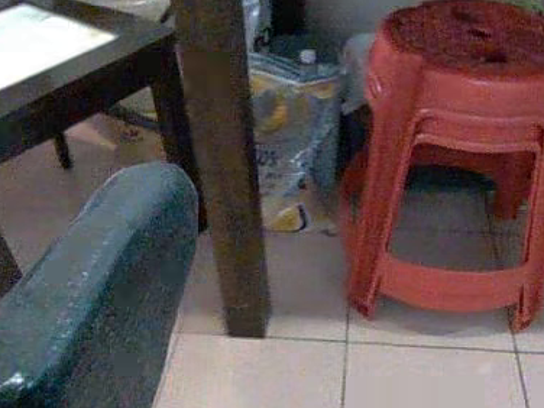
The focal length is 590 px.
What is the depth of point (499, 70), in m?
0.742
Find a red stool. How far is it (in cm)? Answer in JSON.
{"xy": [476, 81], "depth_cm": 72.5}
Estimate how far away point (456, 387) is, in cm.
89.5
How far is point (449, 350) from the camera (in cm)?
94.3
